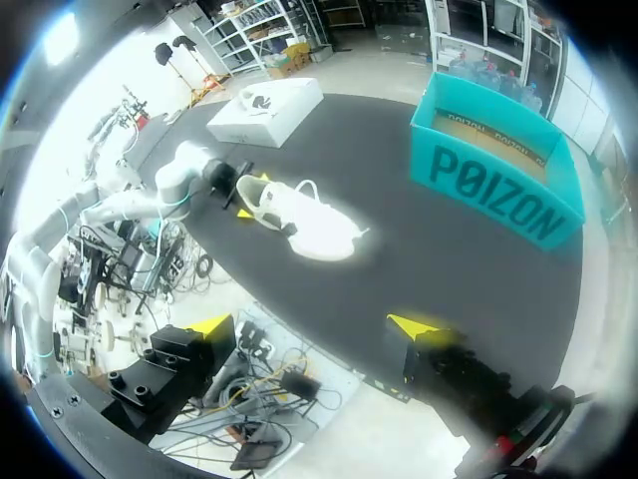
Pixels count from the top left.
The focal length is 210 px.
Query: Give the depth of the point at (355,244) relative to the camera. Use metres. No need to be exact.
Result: 0.38 m
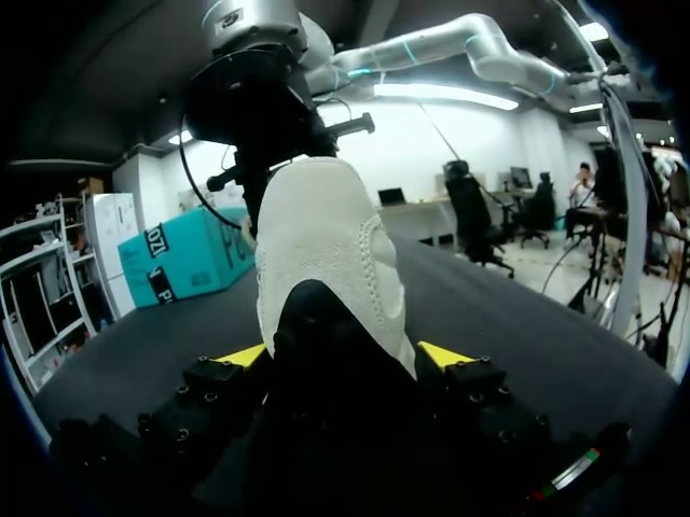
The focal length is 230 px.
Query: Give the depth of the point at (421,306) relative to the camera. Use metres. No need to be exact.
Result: 0.20 m
